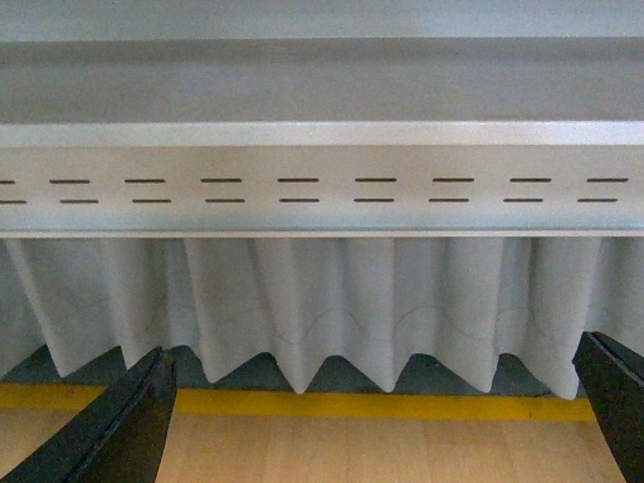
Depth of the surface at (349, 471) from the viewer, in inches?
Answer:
28.0 in
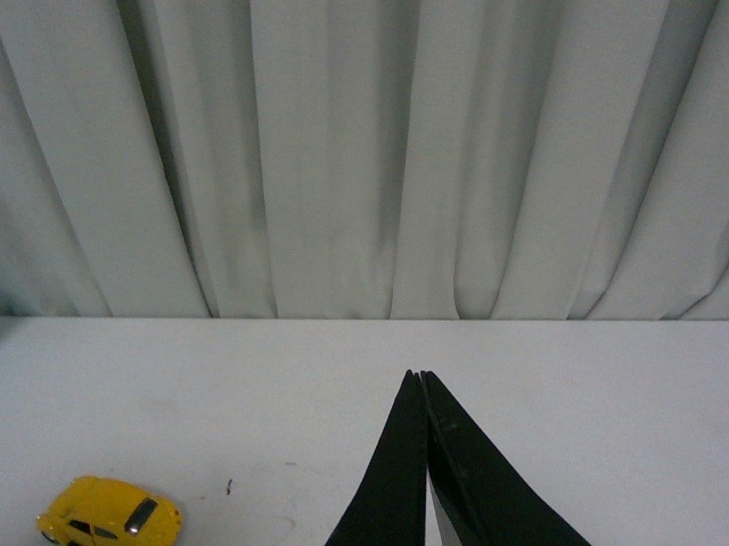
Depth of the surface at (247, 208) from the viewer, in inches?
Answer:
19.5 in
